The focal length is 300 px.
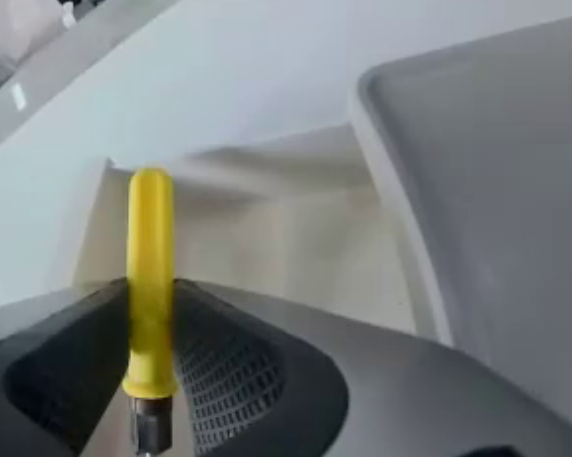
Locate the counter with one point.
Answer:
(315, 36)

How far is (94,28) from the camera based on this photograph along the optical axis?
0.370 meters

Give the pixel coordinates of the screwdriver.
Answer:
[151, 293]

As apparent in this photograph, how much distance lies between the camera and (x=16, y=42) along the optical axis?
0.871 meters

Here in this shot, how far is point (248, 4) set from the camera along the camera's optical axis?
0.991 ft

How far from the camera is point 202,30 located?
0.955 feet

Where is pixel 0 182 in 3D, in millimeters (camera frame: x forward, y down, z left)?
(234, -32, 312)

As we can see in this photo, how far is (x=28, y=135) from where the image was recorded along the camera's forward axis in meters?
0.259

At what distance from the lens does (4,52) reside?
2.797 feet

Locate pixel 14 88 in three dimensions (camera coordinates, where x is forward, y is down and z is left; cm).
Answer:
(32.6, -22.3, 45.0)

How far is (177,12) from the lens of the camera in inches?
12.81

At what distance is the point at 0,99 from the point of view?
0.318 m
